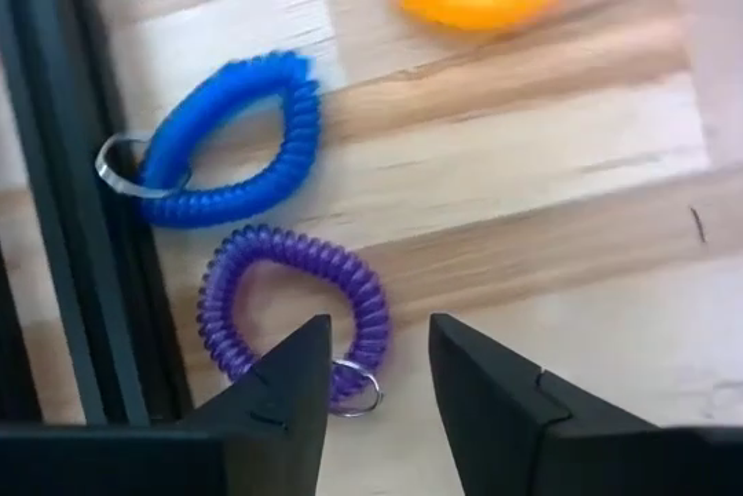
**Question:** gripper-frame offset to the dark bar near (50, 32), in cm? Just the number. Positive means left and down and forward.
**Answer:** 8.6, -7.0, 3.0

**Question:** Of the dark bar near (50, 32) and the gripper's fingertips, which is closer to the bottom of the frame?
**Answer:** the gripper's fingertips

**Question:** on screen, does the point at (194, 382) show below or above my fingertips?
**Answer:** below

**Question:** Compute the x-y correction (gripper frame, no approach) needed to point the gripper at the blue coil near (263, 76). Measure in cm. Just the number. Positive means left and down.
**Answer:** 3.1, -5.9

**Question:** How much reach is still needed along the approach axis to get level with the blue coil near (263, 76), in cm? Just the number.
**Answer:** 3.0

